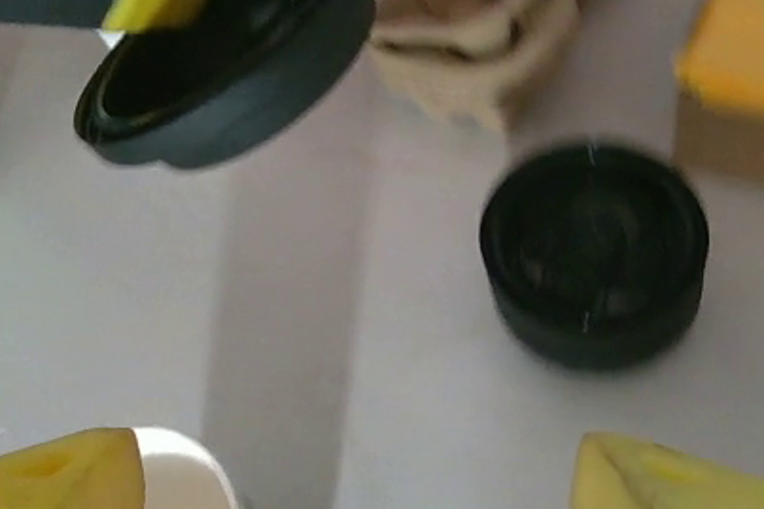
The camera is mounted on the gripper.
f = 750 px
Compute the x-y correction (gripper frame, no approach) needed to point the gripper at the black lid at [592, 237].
Shift 10.2 centimeters to the right and 8.5 centimeters down.
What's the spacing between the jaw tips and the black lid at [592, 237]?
24.8 centimeters from the fingertips.
